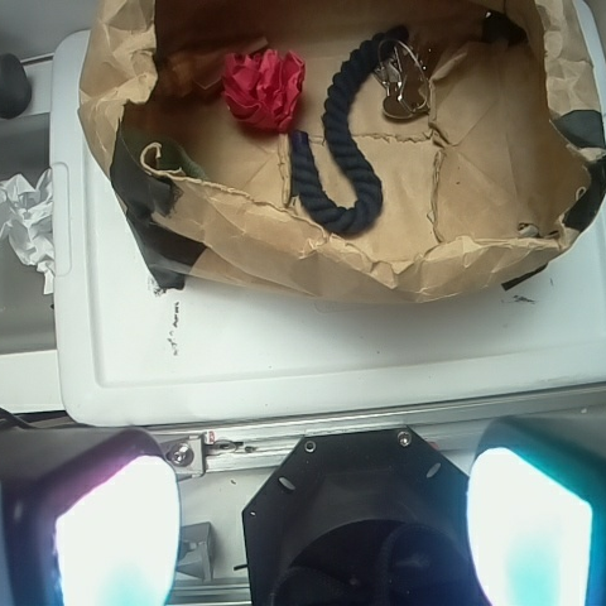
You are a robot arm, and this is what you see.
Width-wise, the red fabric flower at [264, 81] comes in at 1.8 in.
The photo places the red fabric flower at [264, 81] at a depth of 9.8 in.
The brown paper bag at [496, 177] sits 11.1 in from the camera.
